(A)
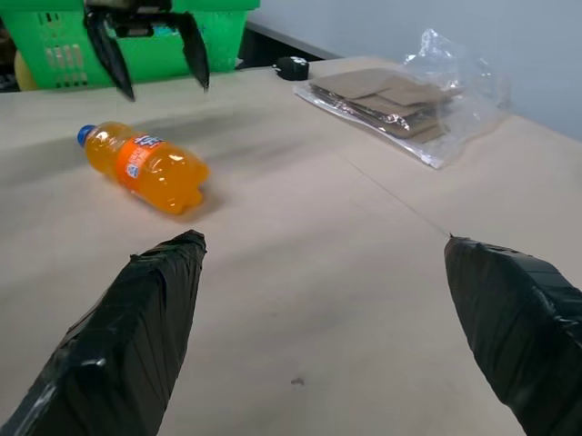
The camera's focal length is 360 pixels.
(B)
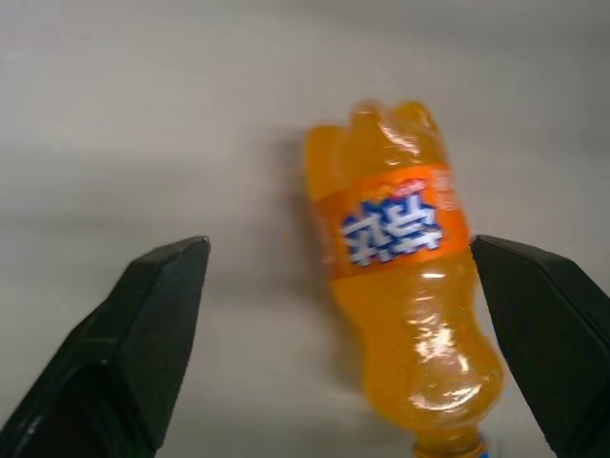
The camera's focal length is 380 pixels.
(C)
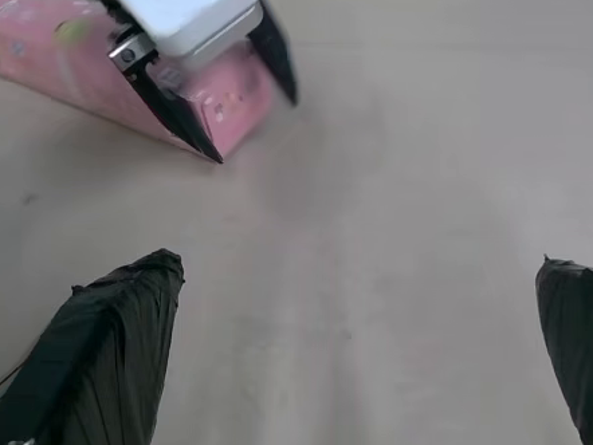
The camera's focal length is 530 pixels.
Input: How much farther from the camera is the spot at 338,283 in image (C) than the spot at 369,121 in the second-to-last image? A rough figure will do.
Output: 10 cm.
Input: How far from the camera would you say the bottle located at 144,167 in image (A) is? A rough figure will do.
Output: 31 cm.
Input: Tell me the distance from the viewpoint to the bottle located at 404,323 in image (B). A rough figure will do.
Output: 14 cm.
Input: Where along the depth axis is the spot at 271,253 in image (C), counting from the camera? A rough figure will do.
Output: 26 cm.
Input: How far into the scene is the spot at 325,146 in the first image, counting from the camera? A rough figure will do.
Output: 48 cm.
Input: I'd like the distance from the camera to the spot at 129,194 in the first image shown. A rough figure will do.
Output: 36 cm.
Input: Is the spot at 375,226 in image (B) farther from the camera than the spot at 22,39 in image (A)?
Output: No.
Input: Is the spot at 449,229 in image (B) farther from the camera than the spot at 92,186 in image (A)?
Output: No.
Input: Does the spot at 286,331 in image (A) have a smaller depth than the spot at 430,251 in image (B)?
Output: No.
